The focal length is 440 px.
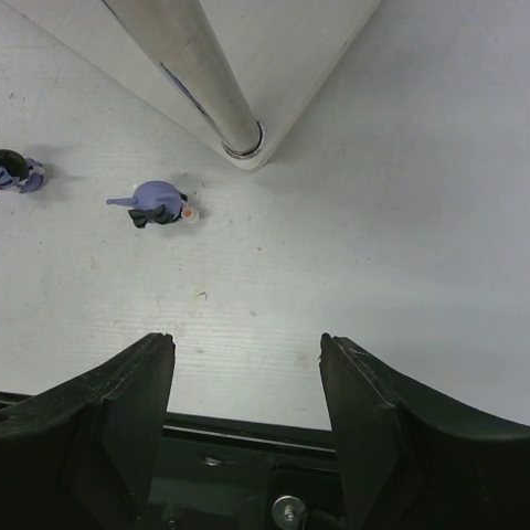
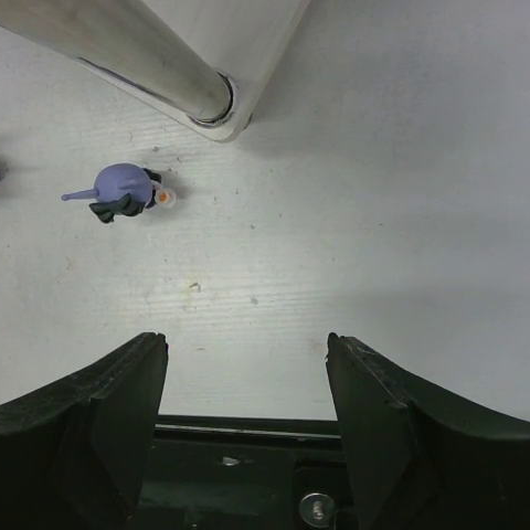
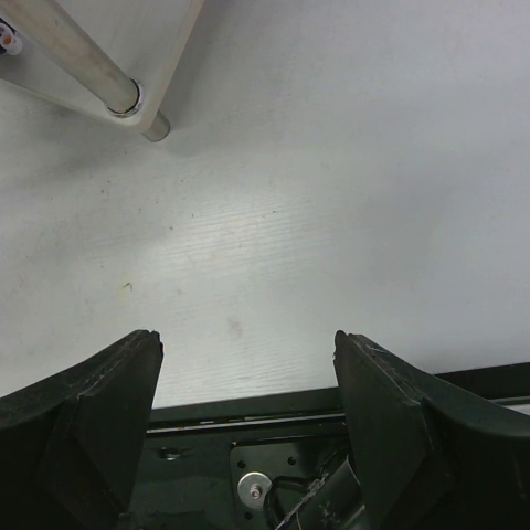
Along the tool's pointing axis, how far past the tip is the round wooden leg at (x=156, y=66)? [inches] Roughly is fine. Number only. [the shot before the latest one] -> 2
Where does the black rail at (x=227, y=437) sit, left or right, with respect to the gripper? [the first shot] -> left
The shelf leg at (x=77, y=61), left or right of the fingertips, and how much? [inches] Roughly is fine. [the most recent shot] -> left by 4
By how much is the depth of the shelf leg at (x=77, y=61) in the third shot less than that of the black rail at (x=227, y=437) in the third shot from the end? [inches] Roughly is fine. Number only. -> 5
